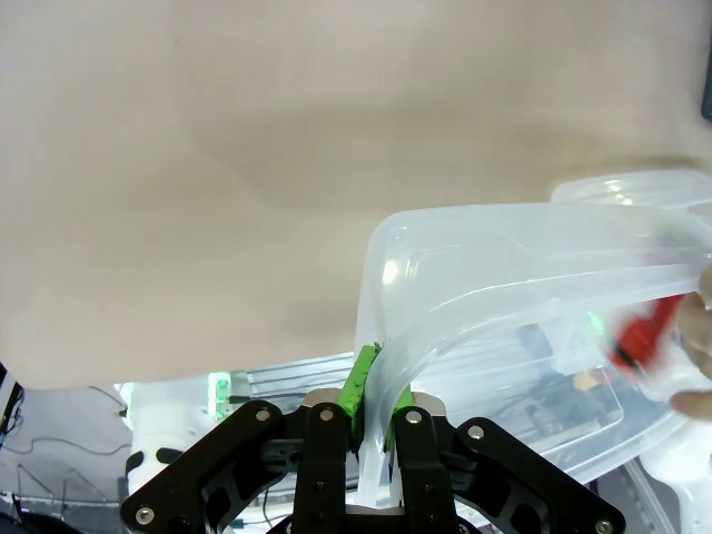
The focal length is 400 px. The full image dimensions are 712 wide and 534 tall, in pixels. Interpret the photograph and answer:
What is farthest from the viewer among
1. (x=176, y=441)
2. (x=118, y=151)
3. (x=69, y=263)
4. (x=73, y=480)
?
(x=73, y=480)

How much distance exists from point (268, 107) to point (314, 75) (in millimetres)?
41

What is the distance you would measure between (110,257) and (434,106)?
30.7cm

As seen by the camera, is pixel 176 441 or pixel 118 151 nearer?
pixel 118 151

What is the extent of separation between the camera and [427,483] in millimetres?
83

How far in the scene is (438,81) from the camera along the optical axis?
28.7 cm

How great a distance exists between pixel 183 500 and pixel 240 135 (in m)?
0.263

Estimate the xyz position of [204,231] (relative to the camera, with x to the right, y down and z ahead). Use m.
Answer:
(-0.128, -0.035, 0.324)

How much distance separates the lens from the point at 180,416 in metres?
0.503

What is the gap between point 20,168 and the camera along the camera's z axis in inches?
9.66

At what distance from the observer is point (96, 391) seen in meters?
1.582

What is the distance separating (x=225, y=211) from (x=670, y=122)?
1.614 feet

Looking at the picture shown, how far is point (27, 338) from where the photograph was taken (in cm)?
34.4

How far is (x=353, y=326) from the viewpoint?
425 mm

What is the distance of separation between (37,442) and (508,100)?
2.777 metres

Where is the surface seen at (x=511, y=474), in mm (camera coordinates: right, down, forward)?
(39, 51, 88)

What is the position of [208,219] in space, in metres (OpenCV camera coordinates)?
(-0.123, -0.044, 0.319)

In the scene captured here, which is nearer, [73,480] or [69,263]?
[69,263]

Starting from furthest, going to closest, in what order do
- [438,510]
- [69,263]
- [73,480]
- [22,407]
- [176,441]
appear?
[73,480], [22,407], [176,441], [69,263], [438,510]

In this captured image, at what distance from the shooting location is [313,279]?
0.378 metres

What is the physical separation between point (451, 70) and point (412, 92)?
0.121 ft

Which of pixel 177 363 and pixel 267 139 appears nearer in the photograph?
pixel 267 139

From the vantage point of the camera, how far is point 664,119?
341 mm
